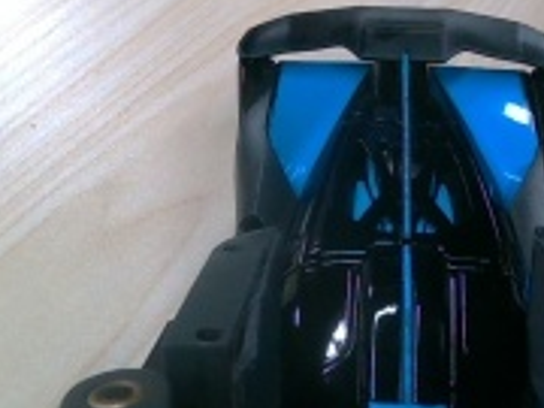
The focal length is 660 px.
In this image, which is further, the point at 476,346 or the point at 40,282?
the point at 40,282

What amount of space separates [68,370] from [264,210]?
0.057 metres

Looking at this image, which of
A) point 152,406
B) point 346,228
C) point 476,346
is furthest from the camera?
point 346,228

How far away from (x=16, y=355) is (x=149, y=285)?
30 mm

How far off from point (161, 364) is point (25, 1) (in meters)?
0.165

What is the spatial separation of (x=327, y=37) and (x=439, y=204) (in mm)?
49

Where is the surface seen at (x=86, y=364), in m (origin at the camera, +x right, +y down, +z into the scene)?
(-0.038, 0.033, 0.138)

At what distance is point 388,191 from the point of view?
0.379 feet

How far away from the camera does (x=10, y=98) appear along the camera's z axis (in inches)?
7.20

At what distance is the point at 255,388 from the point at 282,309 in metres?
0.018

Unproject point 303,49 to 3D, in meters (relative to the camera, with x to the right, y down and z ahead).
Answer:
(0.007, -0.032, 0.139)

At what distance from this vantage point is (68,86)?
0.603 feet

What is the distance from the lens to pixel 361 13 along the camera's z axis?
5.56 inches

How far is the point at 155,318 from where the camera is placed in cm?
14.2

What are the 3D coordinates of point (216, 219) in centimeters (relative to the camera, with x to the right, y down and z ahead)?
(-1.2, 0.4, 15.6)

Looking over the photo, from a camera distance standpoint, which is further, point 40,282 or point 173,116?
point 173,116

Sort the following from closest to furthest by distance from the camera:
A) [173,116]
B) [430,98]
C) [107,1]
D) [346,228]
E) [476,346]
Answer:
[476,346], [346,228], [430,98], [173,116], [107,1]

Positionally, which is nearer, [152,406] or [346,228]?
[152,406]

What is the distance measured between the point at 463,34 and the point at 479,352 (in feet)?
0.245

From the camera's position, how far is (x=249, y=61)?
137 mm

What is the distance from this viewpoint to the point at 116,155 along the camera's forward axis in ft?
0.553

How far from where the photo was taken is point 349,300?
0.098m

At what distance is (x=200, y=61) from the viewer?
0.185 metres
